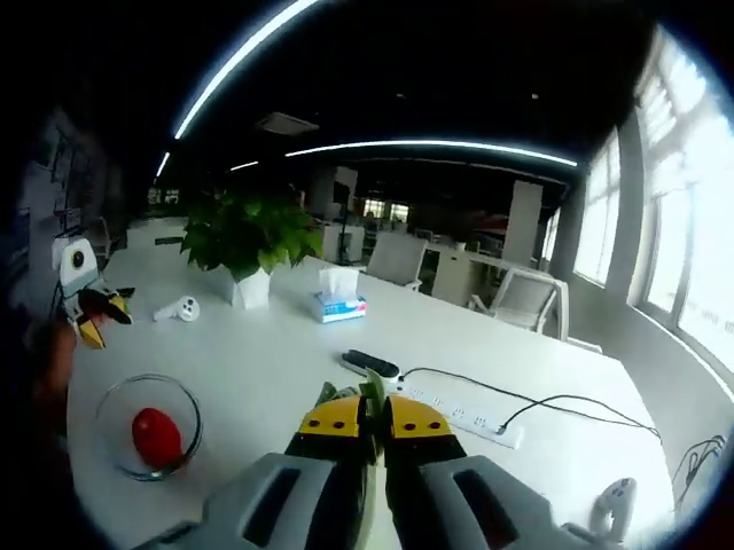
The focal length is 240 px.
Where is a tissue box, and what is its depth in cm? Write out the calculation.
Location: (340, 307)
Edges: (313, 307), (366, 307)
Apparent span = 366 - 313 = 53 px
Physical span ≈ 14.8 cm
Depth = focal length * physical span / apparent span = 240 * 14.8 / 53 = 67.0 cm
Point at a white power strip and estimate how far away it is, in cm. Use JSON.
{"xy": [459, 414], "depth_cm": 36.1}
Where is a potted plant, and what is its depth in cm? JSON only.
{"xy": [246, 235], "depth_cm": 49.7}
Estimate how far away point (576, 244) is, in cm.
307.2
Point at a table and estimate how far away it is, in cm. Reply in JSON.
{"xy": [263, 354], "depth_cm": 43.4}
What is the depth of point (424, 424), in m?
0.080
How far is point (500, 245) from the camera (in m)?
4.849
